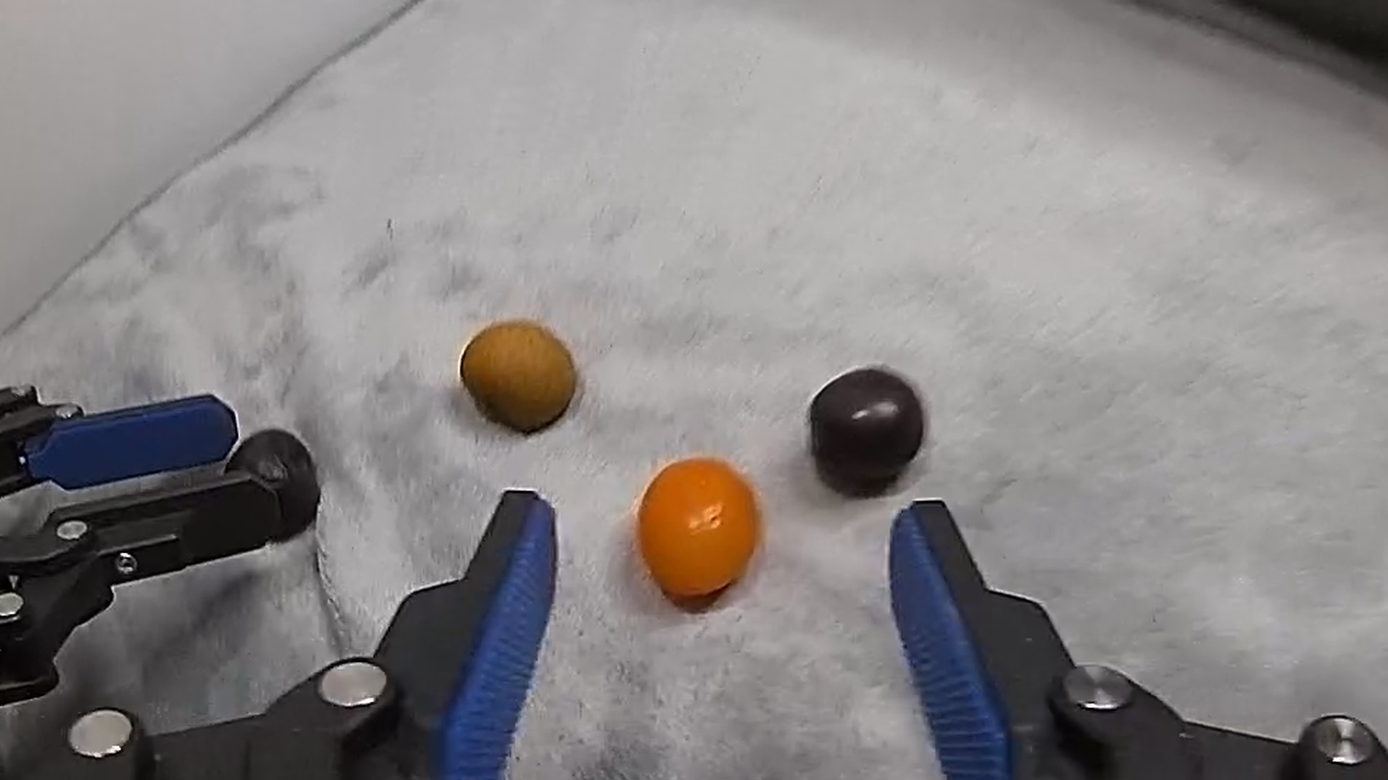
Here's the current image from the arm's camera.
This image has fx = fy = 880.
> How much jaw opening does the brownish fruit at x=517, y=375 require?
2.6 centimeters.
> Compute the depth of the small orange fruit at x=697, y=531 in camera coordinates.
15.9 centimeters.
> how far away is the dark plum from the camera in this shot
19.5 centimeters.
